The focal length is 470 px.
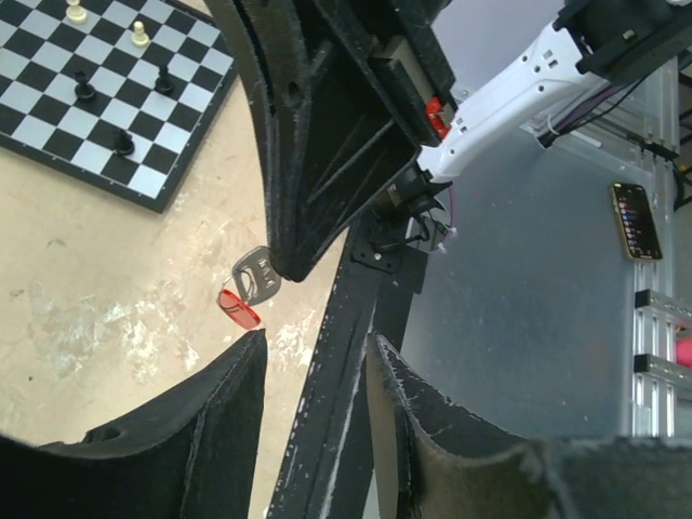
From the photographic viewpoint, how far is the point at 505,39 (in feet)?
2.51

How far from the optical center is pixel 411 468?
62 mm

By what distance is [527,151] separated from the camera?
2.708 feet

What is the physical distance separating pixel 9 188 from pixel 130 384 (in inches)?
10.85

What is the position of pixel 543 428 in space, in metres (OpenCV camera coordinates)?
(0.285, 0.244, 0.668)

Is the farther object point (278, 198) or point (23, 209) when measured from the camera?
point (23, 209)

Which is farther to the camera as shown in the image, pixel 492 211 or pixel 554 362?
pixel 492 211

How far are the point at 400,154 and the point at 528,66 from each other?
32.5 cm

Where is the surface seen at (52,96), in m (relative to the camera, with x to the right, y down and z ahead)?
(-0.368, -0.204, 0.573)

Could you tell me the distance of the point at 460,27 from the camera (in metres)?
0.76

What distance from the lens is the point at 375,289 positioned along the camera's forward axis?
0.65 m

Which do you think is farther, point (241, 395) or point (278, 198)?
point (278, 198)

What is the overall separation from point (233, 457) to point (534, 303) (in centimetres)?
71.1

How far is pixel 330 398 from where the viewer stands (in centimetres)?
58.3

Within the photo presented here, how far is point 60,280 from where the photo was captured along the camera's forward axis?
1.738ft

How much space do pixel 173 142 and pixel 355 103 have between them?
1.597 ft

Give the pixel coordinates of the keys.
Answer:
[253, 279]

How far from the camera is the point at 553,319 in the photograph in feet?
2.40
